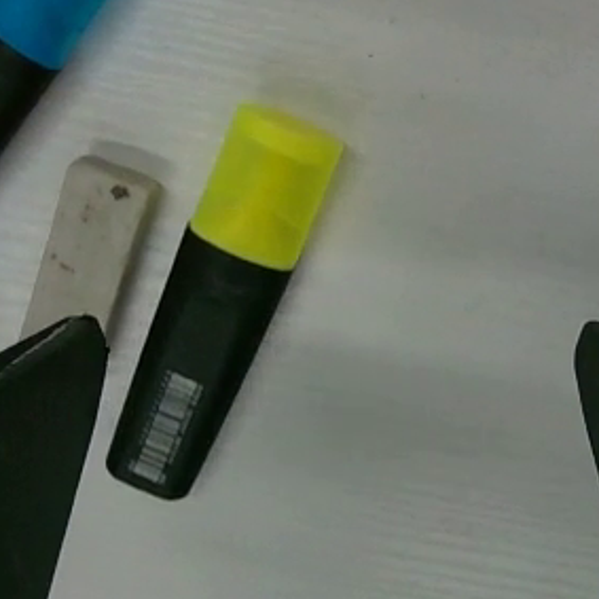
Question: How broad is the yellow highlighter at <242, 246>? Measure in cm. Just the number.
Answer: 2.6

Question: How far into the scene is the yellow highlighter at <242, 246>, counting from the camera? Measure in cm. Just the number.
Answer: 19.1

